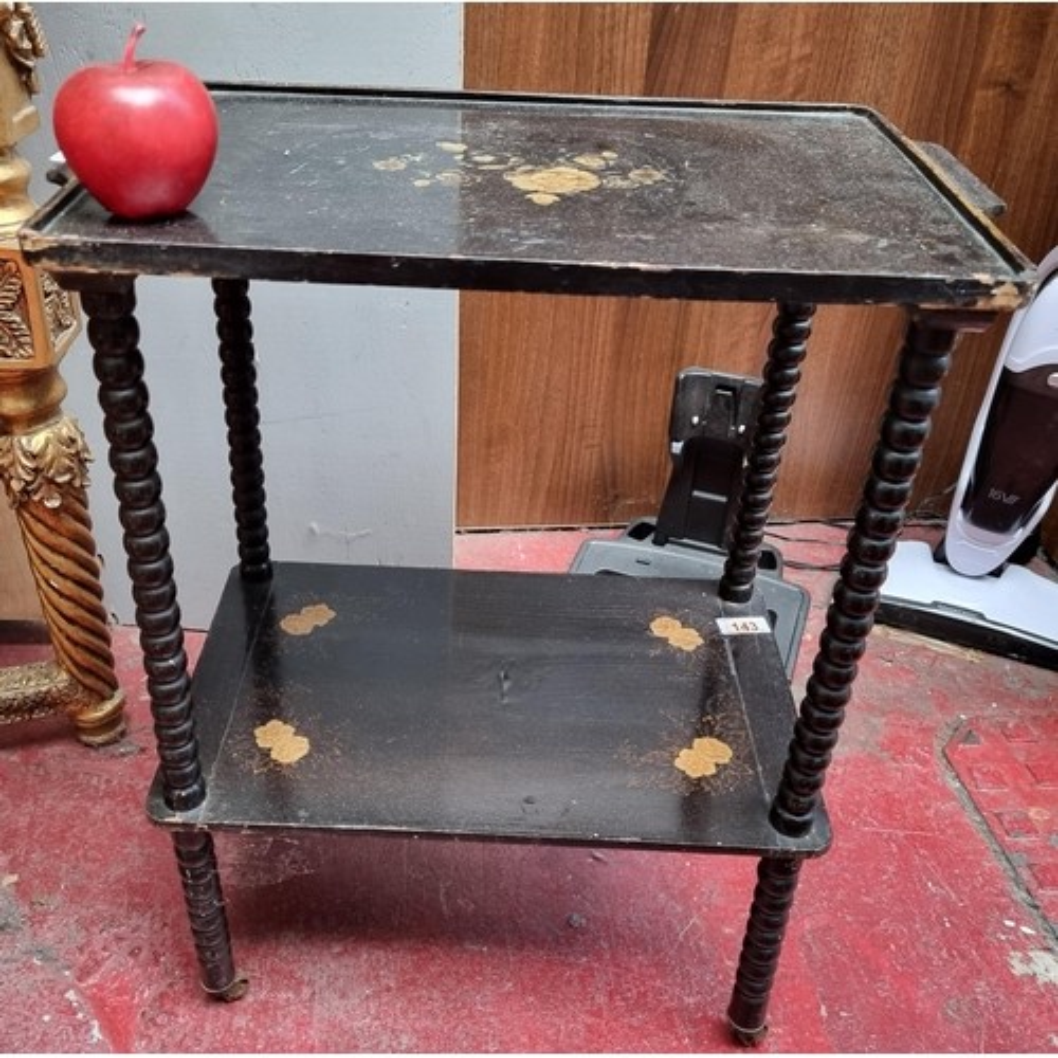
Find the true width of the red apple located at (138, 134). Roughly is fine. 10 centimeters
Give the 3D distance separating the red apple located at (138, 134) and the dark wooden leg located at (843, 644). Roughly is fine. 57 centimeters
